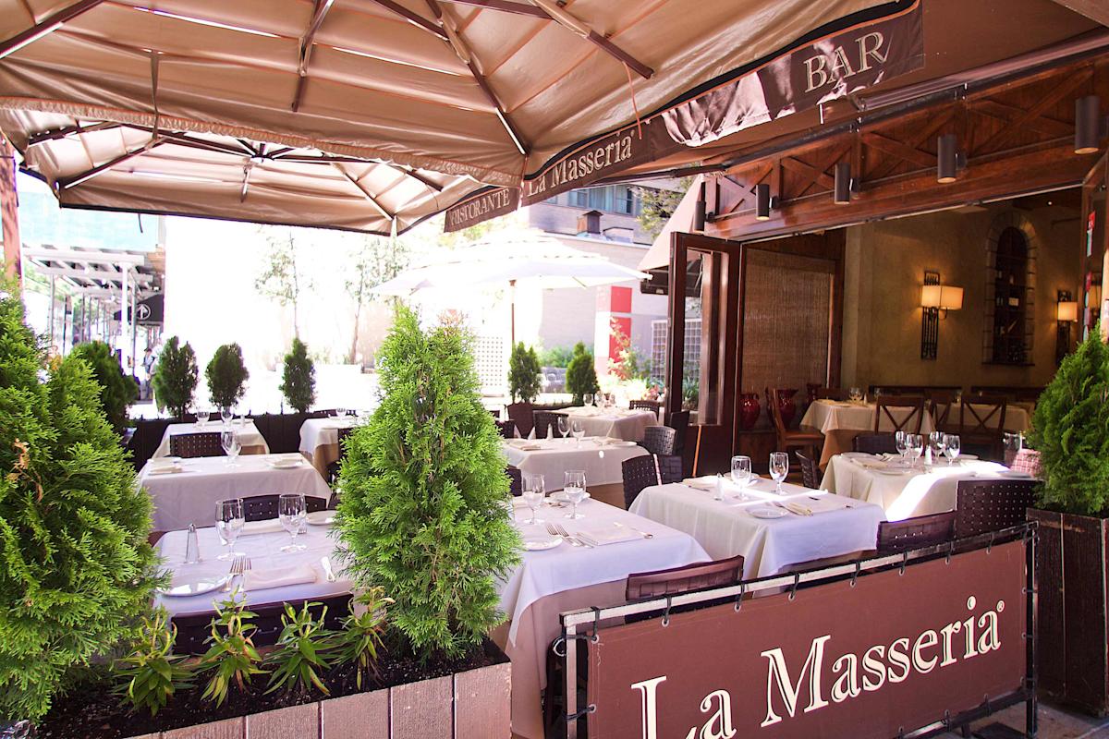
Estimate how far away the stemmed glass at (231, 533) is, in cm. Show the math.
Opposite edges: (230, 499), (230, 559)
Physical span ≈ 22.8 cm
Span in the image = 559 - 499 = 60 px
Focal length ≈ 720 px
Distance = focal length · physical span / span in the image = 720 · 22.8 / 60 = 273.6 cm
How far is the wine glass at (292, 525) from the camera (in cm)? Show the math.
Opposite edges: (292, 494), (292, 551)
Physical span ≈ 23.3 cm
Span in the image = 551 - 494 = 57 px
Distance = focal length · physical span / span in the image = 720 · 23.3 / 57 = 294.3 cm
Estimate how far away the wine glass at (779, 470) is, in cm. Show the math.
Opposite edges: (778, 451), (778, 494)
Physical span ≈ 24.3 cm
Span in the image = 494 - 451 = 43 px
Distance = focal length · physical span / span in the image = 720 · 24.3 / 43 = 406.9 cm
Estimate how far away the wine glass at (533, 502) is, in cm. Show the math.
Opposite edges: (533, 474), (534, 524)
Physical span ≈ 23.7 cm
Span in the image = √((534 - 533)² + (524 - 474)²) = 50 px
Distance = focal length · physical span / span in the image = 720 · 23.7 / 50 = 341.3 cm
